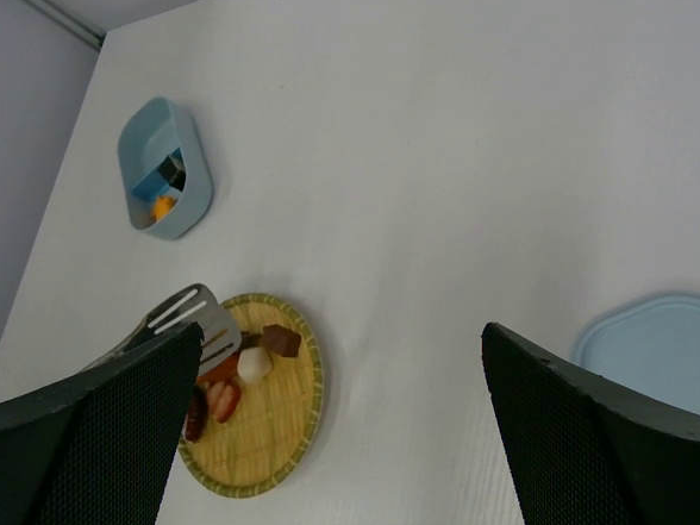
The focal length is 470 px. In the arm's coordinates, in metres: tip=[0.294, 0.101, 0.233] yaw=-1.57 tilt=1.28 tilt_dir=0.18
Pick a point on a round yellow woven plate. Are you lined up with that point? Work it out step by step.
Round yellow woven plate: at (243, 457)
Going straight down, the gripper lands at: (498, 391)
Gap right in the image ≈ -0.223 m
Gap up in the image ≈ -0.048 m
Image right, in the arm's axes = (cos(yaw), sin(yaw)) = (cos(-1.57), sin(-1.57)) = (0.001, -1.000)
Image up, in the arm's axes = (-sin(yaw), cos(yaw)) = (1.000, 0.001)
Move = gap right × image right + gap up × image up = -0.223 × (0.001, -1.000) + (-0.048) × (1.000, 0.001) = (-0.048, 0.223) m
Target = tip + move = (0.294, 0.101) + (-0.048, 0.223) = (0.246, 0.324) m
Distance to move = √((-0.048)² + 0.223²) = 0.228 m
Lined up (within 0.02 m)? 0.228 ≥ 0.02, so no
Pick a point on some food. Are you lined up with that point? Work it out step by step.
Food: at (280, 339)
Going straight down, the gripper lands at: (498, 391)
Gap right in the image ≈ -0.177 m
Gap up in the image ≈ 0.050 m
Image right, in the arm's axes = (cos(yaw), sin(yaw)) = (cos(-1.57), sin(-1.57)) = (0.001, -1.000)
Image up, in the arm's axes = (-sin(yaw), cos(yaw)) = (1.000, 0.001)
Move = gap right × image right + gap up × image up = -0.177 × (0.001, -1.000) + 0.050 × (1.000, 0.001) = (0.050, 0.177) m
Target = tip + move = (0.294, 0.101) + (0.050, 0.177) = (0.344, 0.278) m
Distance to move = √(0.050² + 0.177²) = 0.184 m
Lined up (within 0.02 m)? 0.184 ≥ 0.02, so no
